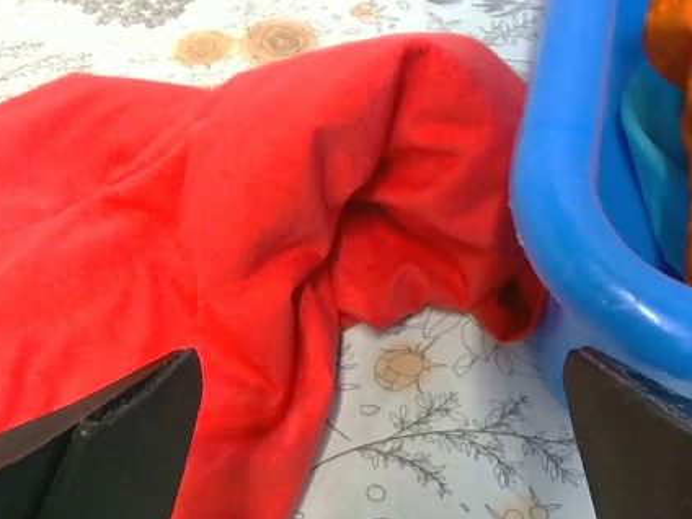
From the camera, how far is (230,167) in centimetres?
21.6

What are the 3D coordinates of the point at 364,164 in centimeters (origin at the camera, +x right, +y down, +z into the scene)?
(0.7, -3.2, 21.7)

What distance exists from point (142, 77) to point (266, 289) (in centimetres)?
17.8

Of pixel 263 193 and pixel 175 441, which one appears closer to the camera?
pixel 175 441

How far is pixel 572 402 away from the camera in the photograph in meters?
0.143

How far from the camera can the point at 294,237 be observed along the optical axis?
0.217m

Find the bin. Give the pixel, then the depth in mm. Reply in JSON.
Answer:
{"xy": [593, 258], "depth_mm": 119}

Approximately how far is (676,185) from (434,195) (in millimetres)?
107

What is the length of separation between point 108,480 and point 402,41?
15.6 centimetres

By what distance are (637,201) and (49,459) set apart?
0.258 metres

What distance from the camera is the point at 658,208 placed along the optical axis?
0.259 metres

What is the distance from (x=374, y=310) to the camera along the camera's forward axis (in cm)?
24.0

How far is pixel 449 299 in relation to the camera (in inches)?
9.75

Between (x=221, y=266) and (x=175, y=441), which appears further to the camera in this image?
(x=221, y=266)

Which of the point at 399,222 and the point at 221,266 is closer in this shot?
the point at 221,266

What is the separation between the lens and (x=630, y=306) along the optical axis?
0.114 meters

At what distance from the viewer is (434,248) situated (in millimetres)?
244

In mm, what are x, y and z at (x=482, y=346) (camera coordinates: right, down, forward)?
(53, 34, 246)
